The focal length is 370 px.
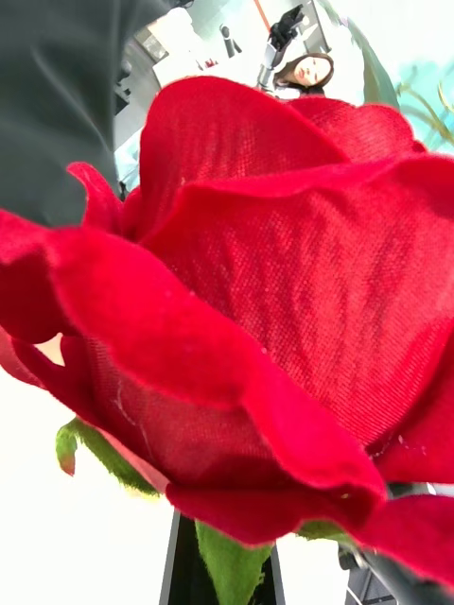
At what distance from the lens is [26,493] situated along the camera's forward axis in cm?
37.3

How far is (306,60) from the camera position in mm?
2053

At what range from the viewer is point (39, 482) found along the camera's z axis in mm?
389

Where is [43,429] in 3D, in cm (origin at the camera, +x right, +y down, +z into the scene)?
(-20.9, 14.6, 42.3)

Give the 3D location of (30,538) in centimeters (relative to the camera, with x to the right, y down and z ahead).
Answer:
(-18.8, 22.9, 35.5)

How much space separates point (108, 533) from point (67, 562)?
0.059 metres

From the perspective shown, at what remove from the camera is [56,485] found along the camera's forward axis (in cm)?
40.3

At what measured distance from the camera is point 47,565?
0.356 m

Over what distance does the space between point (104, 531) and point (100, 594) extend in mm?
57

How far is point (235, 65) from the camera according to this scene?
6.964 feet

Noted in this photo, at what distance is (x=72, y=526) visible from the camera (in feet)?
1.292

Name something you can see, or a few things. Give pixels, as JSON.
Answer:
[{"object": "red bloom", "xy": [266, 311]}]

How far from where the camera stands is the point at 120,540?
43.2 centimetres
